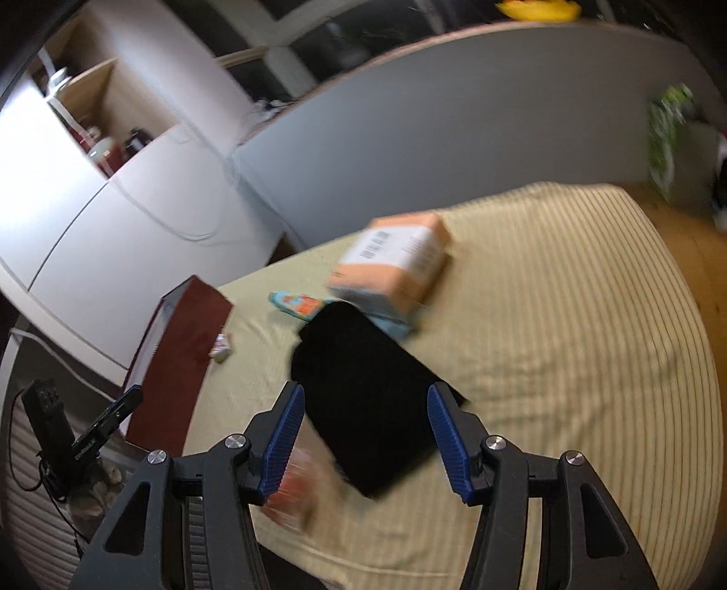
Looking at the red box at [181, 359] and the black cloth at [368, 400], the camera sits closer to the black cloth.
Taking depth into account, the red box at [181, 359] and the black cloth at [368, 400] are 34.6 centimetres apart.
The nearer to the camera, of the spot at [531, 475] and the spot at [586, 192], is the spot at [531, 475].
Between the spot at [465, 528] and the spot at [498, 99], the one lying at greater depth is the spot at [498, 99].
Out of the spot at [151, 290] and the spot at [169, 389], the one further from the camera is the spot at [151, 290].
